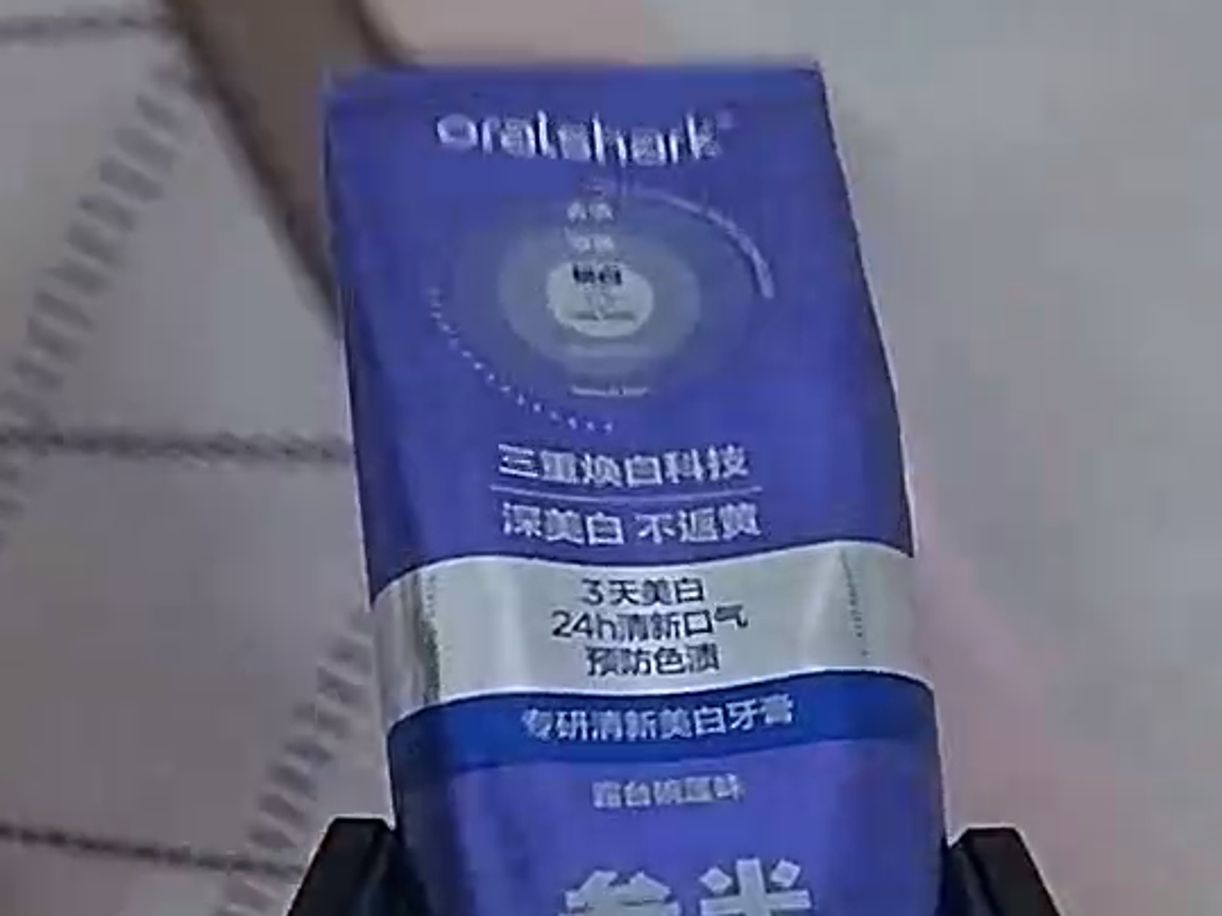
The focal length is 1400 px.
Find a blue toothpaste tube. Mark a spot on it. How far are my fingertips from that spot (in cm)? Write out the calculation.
Where the fingertips would meet: at (676, 884), depth ≈ 12.9 cm
Blue toothpaste tube: at (638, 552), depth ≈ 11.3 cm
Forward = object depth − fingertip depth = 11.3 − 12.9 = -1.6 cm
Right of the fingertips ≈ -0.3 cm
Down from the fingertips ≈ -3.2 cm
Straight-line distance = √(forward² + right² + down²) = √((-1.6)² + (-0.3)² + (-3.2)²) = 3.6 cm
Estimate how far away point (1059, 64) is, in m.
0.17
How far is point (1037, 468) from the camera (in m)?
0.18
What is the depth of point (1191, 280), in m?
0.17
